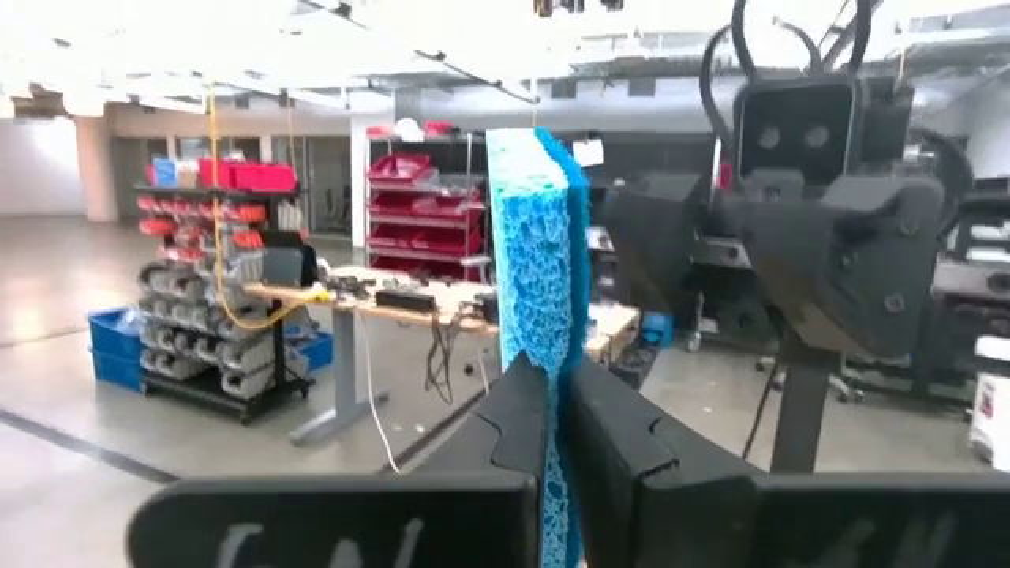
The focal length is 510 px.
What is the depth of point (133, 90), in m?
5.313
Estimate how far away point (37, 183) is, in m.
5.487
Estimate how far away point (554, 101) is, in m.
5.355
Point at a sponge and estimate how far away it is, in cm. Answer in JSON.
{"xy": [538, 180], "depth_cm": 8.9}
